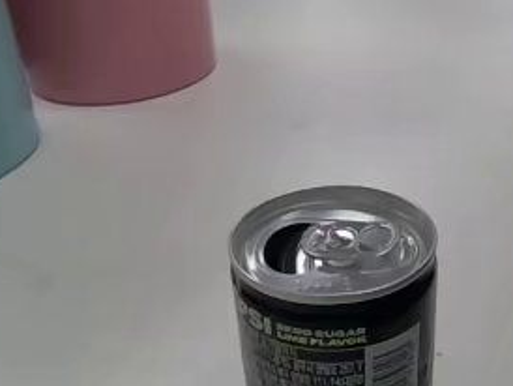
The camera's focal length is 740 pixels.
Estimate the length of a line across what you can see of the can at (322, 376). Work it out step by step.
Actual span ≈ 4.9 cm
Opposite edges: (246, 376), (431, 376)
Span in the image = 431 - 246 = 185 px
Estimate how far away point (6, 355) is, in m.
0.31
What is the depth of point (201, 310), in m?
0.33
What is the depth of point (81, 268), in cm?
36.2
